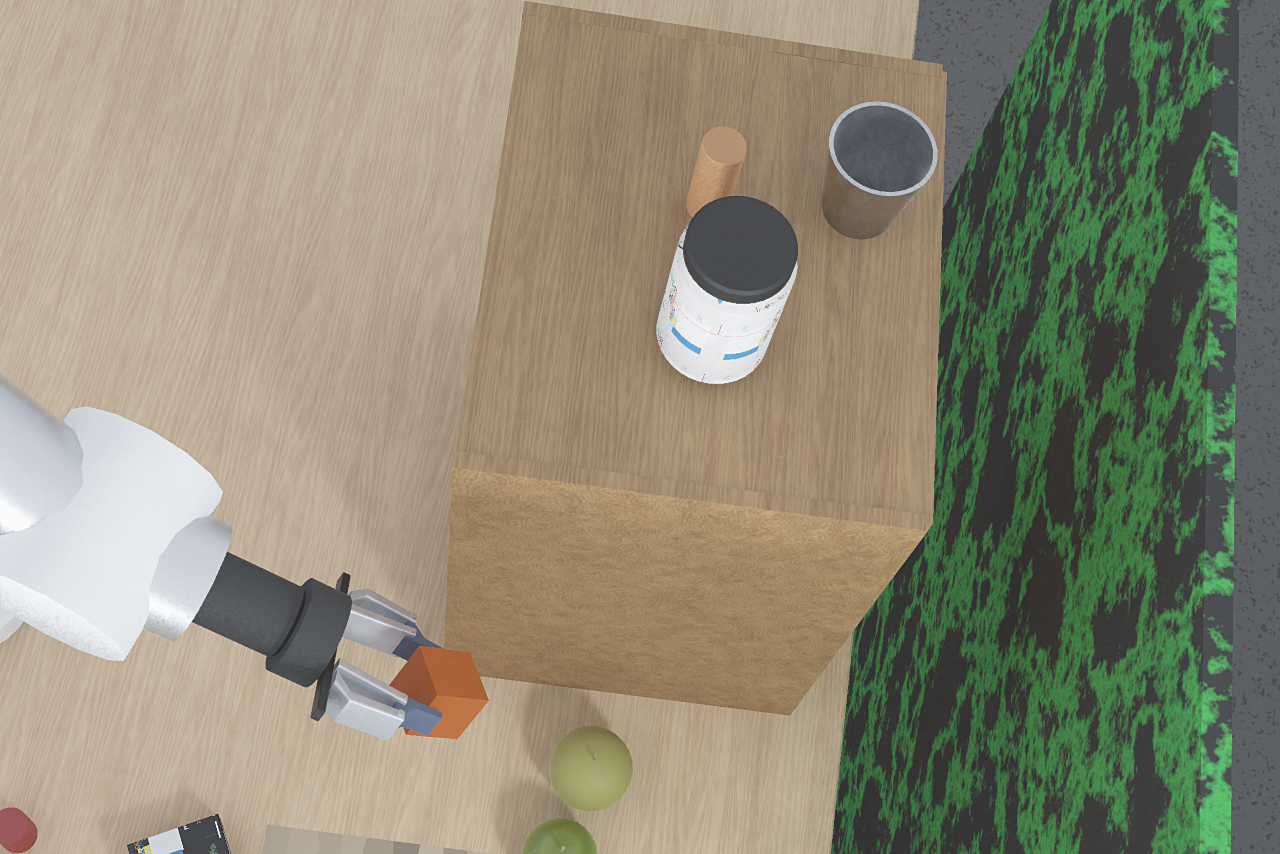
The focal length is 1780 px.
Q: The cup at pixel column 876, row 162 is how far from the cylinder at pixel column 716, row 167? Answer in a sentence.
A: Between the cylinder at pixel column 716, row 167 and the cup at pixel column 876, row 162, the distance is 0.5 feet.
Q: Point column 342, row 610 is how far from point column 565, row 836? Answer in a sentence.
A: Between point column 565, row 836 and point column 342, row 610, the distance is 1.4 feet.
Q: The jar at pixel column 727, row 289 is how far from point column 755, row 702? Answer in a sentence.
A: Between point column 755, row 702 and the jar at pixel column 727, row 289, the distance is 1.9 feet.
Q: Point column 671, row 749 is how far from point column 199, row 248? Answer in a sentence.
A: Between point column 199, row 248 and point column 671, row 749, the distance is 2.1 feet.
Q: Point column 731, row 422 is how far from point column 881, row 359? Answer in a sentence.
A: Between point column 881, row 359 and point column 731, row 422, the distance is 0.4 feet.
